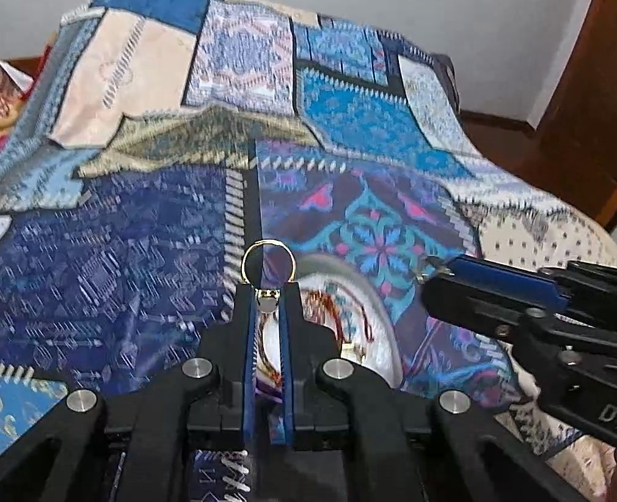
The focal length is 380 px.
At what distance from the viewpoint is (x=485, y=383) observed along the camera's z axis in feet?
0.803

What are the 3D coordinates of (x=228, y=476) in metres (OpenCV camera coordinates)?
(-0.037, 0.117, 0.164)

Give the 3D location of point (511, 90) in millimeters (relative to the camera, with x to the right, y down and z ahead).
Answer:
(1187, -856, 1772)

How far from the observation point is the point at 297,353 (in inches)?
3.49

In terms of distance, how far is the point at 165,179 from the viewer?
27.1cm

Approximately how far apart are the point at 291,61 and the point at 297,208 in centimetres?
41.4

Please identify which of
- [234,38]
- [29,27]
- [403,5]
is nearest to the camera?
[234,38]

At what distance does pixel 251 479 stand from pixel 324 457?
0.040 metres

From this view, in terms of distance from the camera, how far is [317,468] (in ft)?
0.577

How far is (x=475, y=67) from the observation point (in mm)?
1605

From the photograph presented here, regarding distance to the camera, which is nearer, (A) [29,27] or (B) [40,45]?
(A) [29,27]

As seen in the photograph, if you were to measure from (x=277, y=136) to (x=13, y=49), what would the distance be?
56.46 inches

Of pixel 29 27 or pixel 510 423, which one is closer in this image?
pixel 510 423

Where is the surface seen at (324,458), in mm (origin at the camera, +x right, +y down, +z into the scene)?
(11, 112, 181)

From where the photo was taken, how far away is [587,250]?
32.8 centimetres

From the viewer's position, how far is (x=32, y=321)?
202 millimetres

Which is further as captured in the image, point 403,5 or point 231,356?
point 403,5

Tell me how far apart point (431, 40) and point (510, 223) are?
57.79 inches

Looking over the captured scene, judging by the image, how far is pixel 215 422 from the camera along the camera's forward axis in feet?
0.232

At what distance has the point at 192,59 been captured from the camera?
0.519 m

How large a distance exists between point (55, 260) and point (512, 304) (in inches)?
10.64

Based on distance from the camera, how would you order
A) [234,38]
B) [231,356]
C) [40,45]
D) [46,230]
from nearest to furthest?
1. [231,356]
2. [46,230]
3. [234,38]
4. [40,45]

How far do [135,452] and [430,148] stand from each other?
599 millimetres
